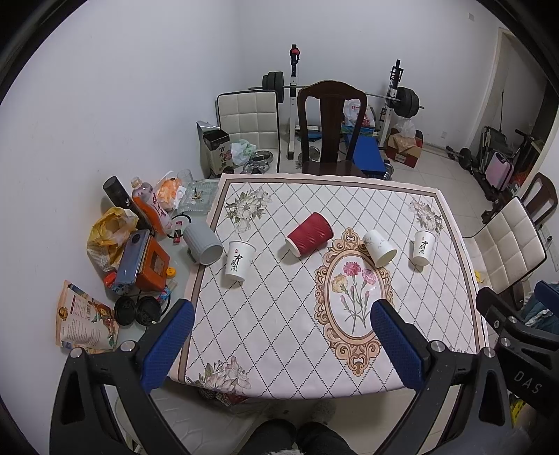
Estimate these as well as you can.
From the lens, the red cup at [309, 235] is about 54 centimeters away.
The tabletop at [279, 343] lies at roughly 45 centimeters from the camera.
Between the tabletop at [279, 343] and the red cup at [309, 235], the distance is 27 centimeters.
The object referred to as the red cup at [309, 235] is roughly 12 centimeters long.
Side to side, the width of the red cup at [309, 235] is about 8 centimeters.
